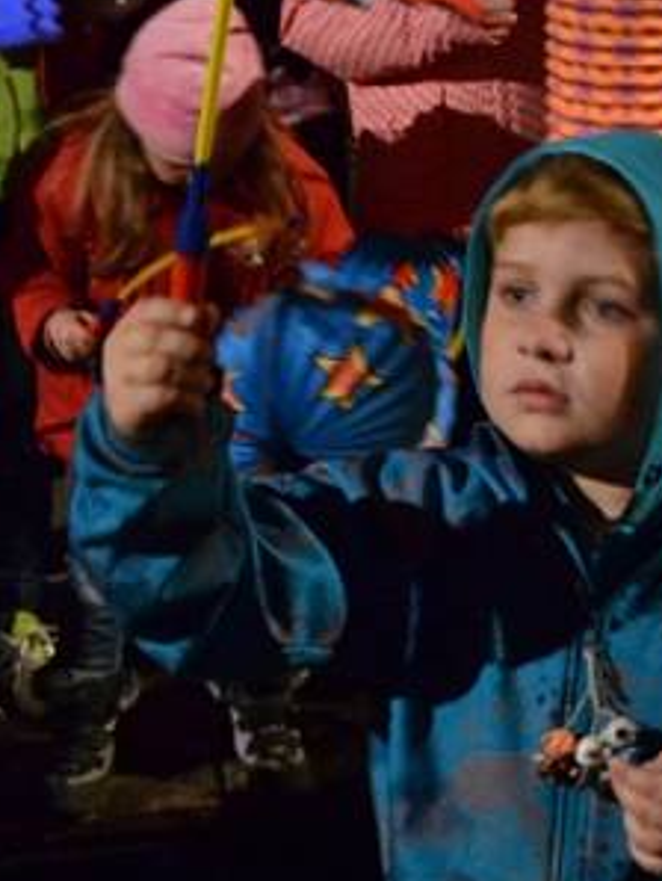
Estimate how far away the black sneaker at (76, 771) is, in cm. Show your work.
Opposite edges: (89, 723), (69, 820)
True size across the line of sight ≈ 18.9 cm
Size in the image = √((89 - 69)² + (820 - 723)²) = 99 px
Focal length ≈ 2810 px
Distance = focal length · true size / size in the image = 2810 · 18.9 / 99 = 536.5 cm
